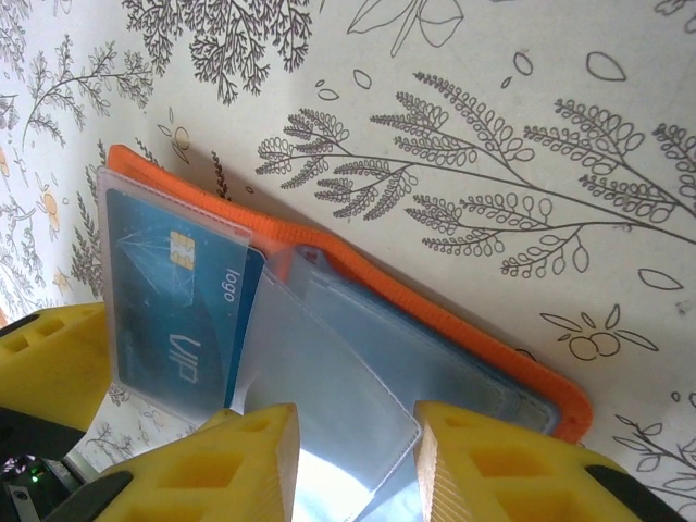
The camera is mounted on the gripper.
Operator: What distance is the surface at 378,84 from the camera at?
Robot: The surface at 378,84 sits about 9.3 centimetres away.
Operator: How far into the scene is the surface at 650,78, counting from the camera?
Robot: It's roughly 6.6 centimetres from the lens.
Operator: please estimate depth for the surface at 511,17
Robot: Its depth is about 7.5 centimetres.
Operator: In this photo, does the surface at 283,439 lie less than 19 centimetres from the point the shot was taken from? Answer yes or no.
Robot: Yes.
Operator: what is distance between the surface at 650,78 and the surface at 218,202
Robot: About 9.4 centimetres apart.
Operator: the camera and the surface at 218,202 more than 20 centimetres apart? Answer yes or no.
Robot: No.
